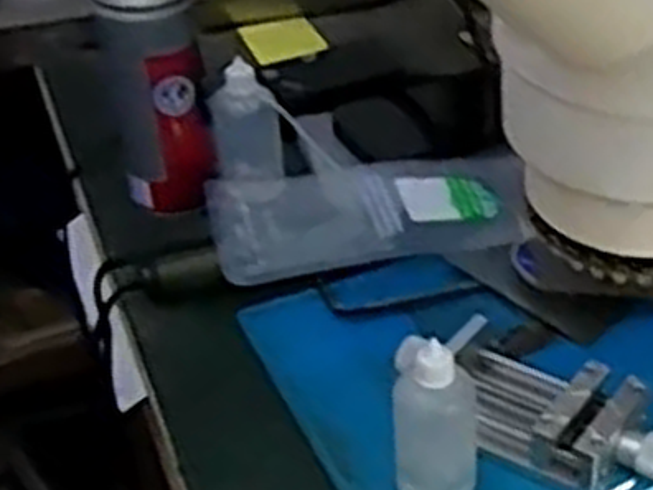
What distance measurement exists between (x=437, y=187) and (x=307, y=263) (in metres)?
0.093

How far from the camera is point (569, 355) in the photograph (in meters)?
0.606

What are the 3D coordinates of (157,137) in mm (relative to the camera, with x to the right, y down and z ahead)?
(-90, -58, 717)

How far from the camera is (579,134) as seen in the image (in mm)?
401

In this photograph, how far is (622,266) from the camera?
42.8cm

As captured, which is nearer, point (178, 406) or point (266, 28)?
point (178, 406)

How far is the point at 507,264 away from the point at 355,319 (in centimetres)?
8.6

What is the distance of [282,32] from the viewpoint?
951 mm

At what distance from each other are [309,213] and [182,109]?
9.1 centimetres

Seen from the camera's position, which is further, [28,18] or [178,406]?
[28,18]

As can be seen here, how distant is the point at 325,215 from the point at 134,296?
107mm

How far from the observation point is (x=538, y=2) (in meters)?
0.343

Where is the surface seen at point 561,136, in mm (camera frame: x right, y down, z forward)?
(79, -37, 411)

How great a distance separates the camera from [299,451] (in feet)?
1.992

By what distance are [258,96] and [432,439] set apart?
28.1 centimetres

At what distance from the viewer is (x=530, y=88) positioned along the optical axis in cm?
41.3

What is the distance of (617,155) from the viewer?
1.282 feet

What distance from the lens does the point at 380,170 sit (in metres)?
0.709

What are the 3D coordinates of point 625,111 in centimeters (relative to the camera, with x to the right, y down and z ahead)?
(9.3, -4.3, 37.7)

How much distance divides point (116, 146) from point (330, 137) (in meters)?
0.126
